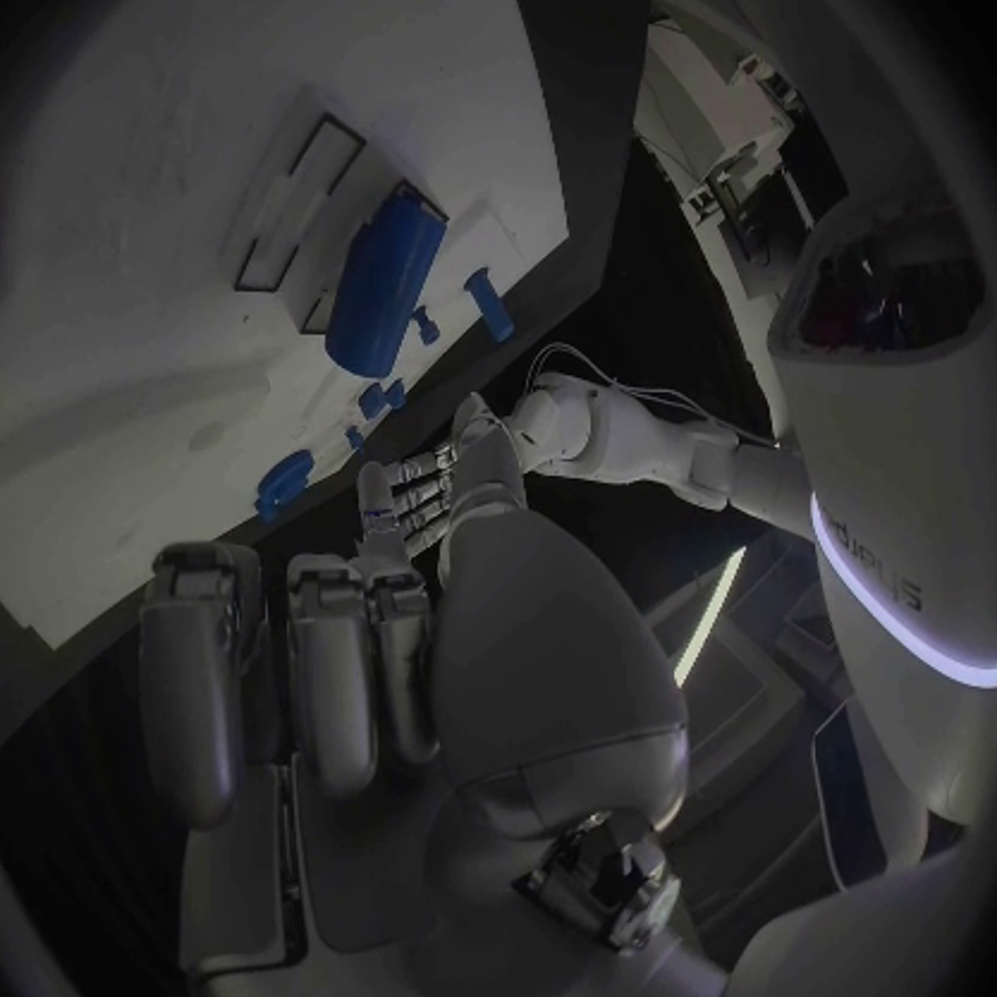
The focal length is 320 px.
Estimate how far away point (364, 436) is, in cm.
40.1
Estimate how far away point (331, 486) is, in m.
0.525
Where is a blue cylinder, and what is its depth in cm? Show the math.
Position in the image: (390, 257)
Opposite edges: (347, 368), (415, 192)
Apparent span = √((415 - 347)² + (368 - 192)²) = 189 px
Actual span ≈ 6.2 cm
Distance from the camera = focal length · actual span / apparent span = 320 · 6.2 / 189 = 10.5 cm
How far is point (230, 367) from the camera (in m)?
0.129
